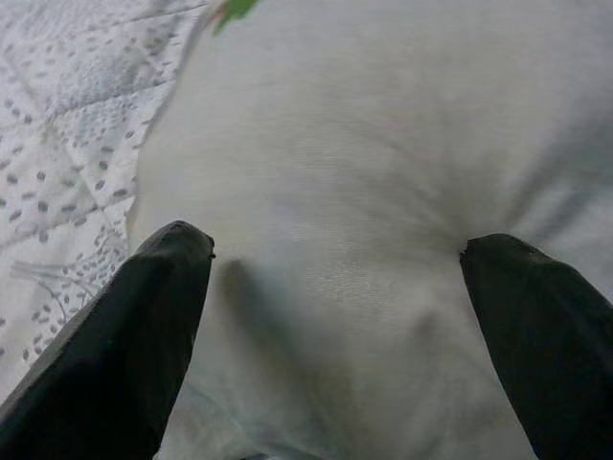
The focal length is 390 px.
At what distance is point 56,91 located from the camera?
0.997ft

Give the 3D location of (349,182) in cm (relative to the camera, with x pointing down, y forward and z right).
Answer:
(-1.1, 10.3, 1.1)

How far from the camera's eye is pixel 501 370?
83mm

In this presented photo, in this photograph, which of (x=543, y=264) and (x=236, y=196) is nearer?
(x=543, y=264)

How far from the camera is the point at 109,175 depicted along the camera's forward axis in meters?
0.259

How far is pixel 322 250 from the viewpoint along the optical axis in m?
0.094

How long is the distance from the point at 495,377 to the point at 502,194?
0.151 feet

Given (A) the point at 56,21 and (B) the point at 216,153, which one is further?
(A) the point at 56,21

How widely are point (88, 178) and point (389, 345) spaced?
237mm

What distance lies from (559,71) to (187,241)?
3.93 inches

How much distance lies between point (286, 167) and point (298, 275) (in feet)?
0.097

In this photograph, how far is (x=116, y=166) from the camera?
10.41 inches

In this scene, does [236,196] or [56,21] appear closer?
[236,196]

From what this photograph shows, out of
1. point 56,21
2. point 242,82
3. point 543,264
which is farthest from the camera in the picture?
point 56,21

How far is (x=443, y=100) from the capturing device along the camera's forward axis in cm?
10.1

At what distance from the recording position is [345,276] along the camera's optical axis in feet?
0.306

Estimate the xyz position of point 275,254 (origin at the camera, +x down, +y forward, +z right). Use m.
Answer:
(0.008, 0.106, -0.009)

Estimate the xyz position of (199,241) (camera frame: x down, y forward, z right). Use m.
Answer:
(0.004, 0.093, -0.026)

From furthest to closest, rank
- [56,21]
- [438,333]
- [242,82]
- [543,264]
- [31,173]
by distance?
[56,21] → [31,173] → [242,82] → [438,333] → [543,264]

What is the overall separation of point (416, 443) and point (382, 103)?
9.0cm

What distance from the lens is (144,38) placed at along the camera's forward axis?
14.02 inches

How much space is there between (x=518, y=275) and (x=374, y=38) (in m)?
0.071

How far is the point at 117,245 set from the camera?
0.751ft
